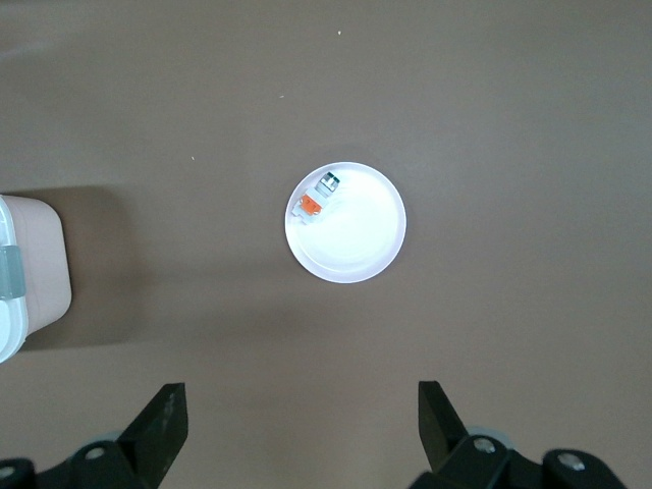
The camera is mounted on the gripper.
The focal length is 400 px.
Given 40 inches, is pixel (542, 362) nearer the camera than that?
yes
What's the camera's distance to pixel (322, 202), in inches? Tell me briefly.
The camera's distance to pixel (322, 202) comes out to 23.2 inches.
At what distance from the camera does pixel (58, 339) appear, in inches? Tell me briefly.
In camera coordinates, pixel (58, 339) has a depth of 25.4 inches.
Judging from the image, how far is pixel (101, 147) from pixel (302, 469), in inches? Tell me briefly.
distance from pixel (101, 147) to pixel (302, 469) is roughly 24.3 inches
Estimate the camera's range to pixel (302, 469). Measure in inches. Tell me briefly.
The scene depth at pixel (302, 469) is 25.9 inches.
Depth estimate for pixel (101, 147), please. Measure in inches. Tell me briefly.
In camera coordinates, pixel (101, 147) has a depth of 24.2 inches.
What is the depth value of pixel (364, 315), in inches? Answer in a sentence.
The estimated depth of pixel (364, 315) from the camera is 24.9 inches.
